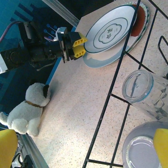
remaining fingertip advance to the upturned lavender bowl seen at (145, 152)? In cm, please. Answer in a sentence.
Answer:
The approach-axis offset between the TCP and the upturned lavender bowl seen at (145, 152) is 5.2 cm.
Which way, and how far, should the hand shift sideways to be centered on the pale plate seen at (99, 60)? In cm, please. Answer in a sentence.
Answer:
In the left-right direction, the pale plate seen at (99, 60) is displaced from the claw by 5.4 cm to the right.
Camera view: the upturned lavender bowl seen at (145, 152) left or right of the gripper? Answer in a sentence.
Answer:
With respect to the fingers, the upturned lavender bowl seen at (145, 152) is located on the right.
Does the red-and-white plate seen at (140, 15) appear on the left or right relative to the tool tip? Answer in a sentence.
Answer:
To center on the red-and-white plate seen at (140, 15), the arm must translate right.
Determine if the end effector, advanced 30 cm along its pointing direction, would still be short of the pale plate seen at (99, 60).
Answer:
yes
